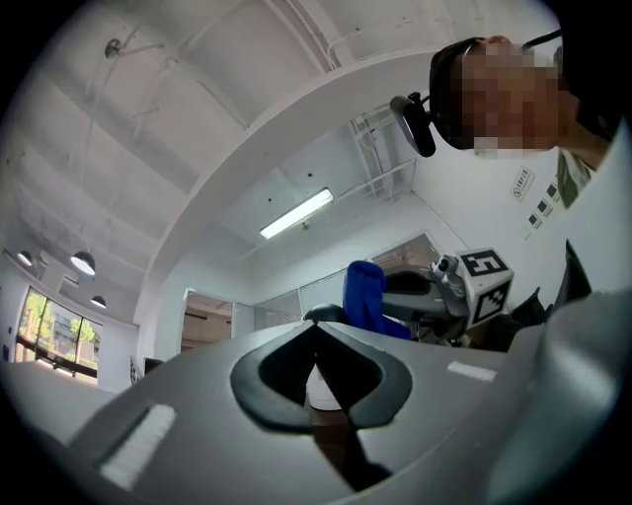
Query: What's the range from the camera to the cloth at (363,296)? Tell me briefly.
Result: Estimated at 0.5 ft.
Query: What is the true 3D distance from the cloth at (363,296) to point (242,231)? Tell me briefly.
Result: Close to 10.8 ft.
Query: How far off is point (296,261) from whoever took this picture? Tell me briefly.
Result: Somewhere near 9.7 ft.
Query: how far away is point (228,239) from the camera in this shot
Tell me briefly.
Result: About 10.1 ft.
